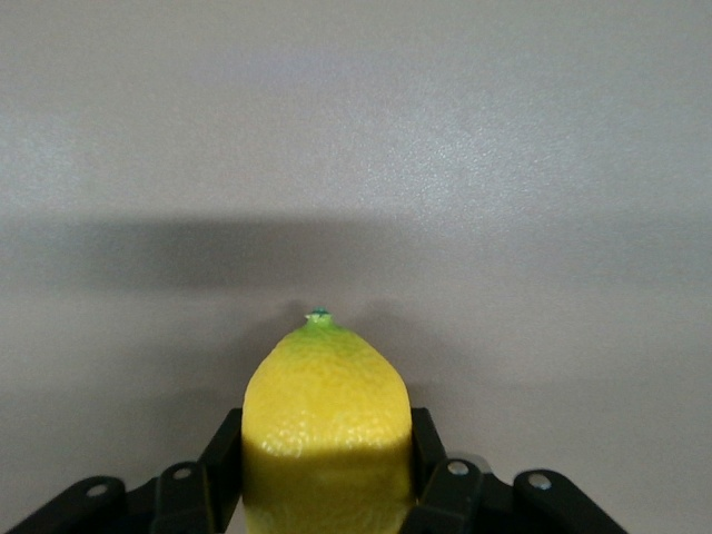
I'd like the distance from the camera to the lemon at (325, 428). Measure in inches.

4.6 in

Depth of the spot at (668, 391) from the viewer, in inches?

7.1 in

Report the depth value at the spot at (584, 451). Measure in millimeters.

183 mm

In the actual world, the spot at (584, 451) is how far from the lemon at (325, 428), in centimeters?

12.9 cm

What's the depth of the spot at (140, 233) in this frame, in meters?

0.168 m

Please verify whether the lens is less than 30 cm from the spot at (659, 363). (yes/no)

yes

